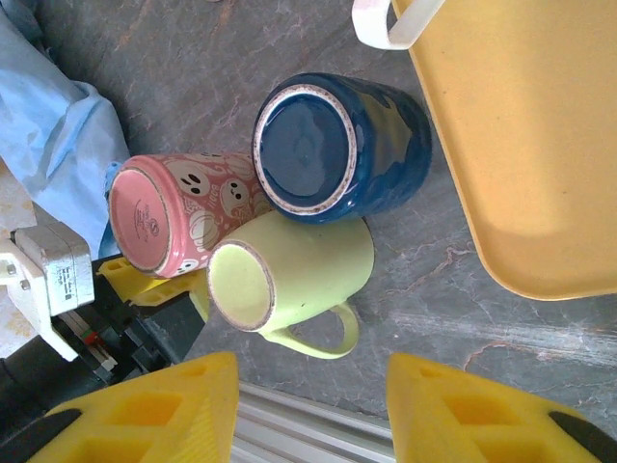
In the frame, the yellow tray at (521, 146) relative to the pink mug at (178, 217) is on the right.
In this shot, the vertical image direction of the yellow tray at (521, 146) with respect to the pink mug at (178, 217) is up.
